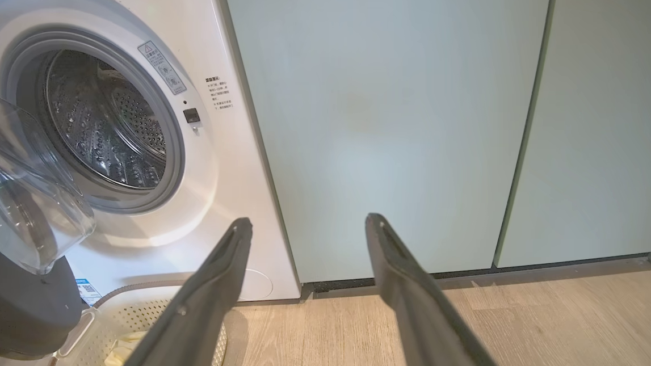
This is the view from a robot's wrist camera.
Camera distance of the spot at (53, 60)?
1: 83 centimeters 2: 157 centimeters 3: 44 centimeters

3

farther from camera: the spot at (507, 92) or the spot at (467, 175)?
1: the spot at (507, 92) 2: the spot at (467, 175)

2

For this image, determine the depth of the spot at (89, 167).
1: 55 centimeters 2: 106 centimeters

1

Compute the depth of the spot at (256, 169) in camera coordinates.
1: 22 centimeters 2: 5 centimeters 3: 47 centimeters 4: 11 centimeters

3

depth from camera for the spot at (289, 184)
1: 49 centimeters 2: 127 centimeters 3: 79 centimeters

1

